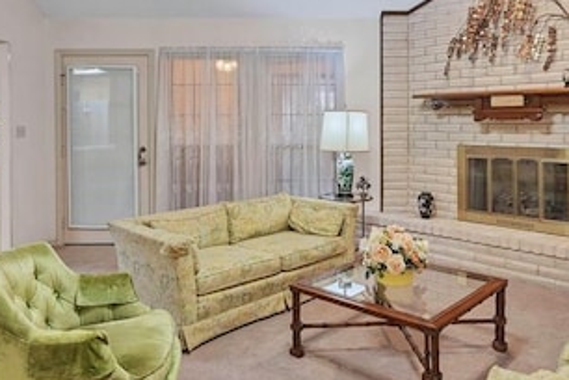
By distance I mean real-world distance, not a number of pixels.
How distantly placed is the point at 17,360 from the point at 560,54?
407 centimetres

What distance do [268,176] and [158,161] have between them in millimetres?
1103

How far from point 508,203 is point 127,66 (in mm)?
3830

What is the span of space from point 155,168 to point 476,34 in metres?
3.33

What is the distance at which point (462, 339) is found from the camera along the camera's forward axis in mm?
3062

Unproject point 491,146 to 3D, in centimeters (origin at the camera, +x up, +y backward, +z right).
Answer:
(40, -447, 183)

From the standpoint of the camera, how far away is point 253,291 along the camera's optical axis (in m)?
3.39

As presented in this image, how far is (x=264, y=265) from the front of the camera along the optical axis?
3451 mm

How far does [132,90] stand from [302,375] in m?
3.53

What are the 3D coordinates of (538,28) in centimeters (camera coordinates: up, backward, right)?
(132, -402, 209)

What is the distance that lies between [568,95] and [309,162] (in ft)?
7.94

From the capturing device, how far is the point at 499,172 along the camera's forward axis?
448 cm

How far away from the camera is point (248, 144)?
17.0 feet

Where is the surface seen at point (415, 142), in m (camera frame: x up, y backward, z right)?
(0.49, -5.04, 1.30)

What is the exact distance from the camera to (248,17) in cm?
501

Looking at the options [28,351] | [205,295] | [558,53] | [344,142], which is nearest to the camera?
[28,351]

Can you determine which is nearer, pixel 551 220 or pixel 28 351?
pixel 28 351

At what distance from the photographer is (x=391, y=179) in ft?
16.9

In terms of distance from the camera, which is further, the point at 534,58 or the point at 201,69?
the point at 201,69

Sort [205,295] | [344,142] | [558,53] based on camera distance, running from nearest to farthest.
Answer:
[205,295] → [558,53] → [344,142]

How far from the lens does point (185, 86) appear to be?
16.8 feet

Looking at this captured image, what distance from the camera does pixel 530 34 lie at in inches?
160

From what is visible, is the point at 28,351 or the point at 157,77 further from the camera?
the point at 157,77
